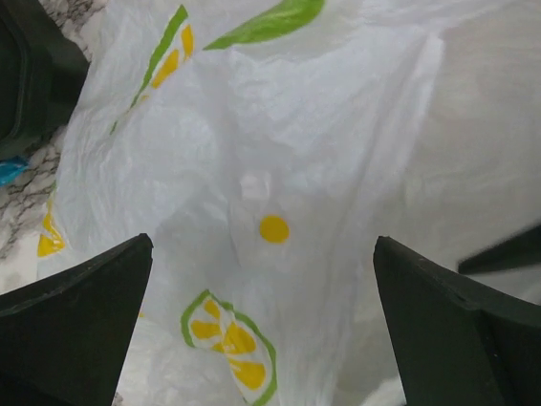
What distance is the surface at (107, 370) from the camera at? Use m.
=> 0.115 m
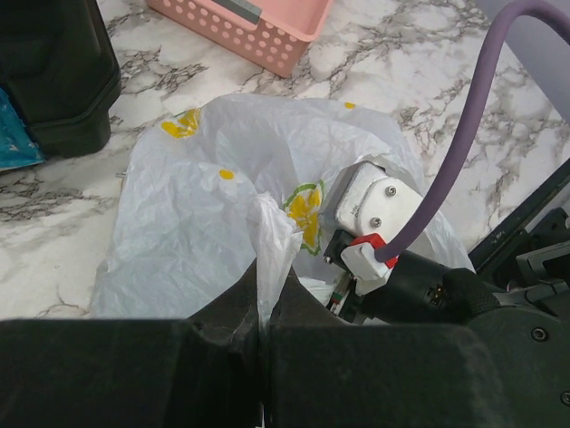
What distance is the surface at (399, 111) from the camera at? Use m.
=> 0.510 m
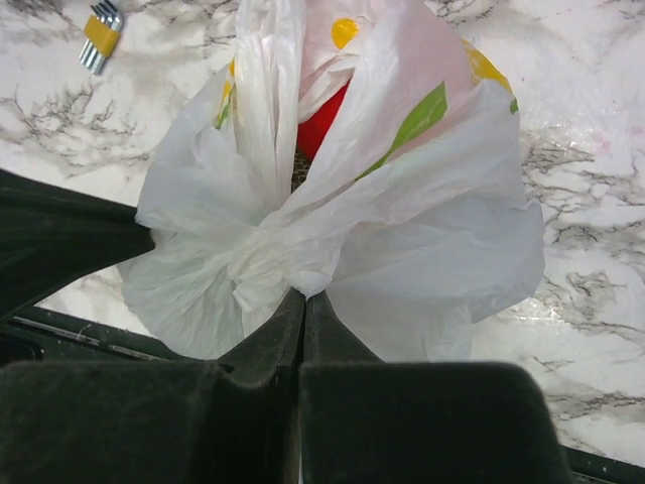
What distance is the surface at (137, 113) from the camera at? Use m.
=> 0.351 m
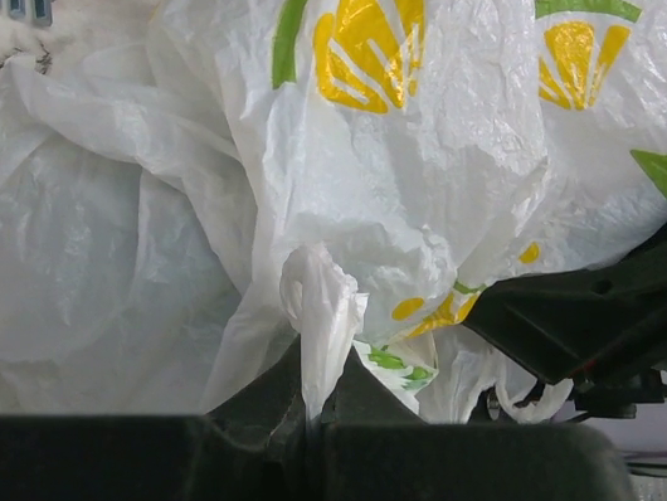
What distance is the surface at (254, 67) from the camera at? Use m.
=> 0.133 m
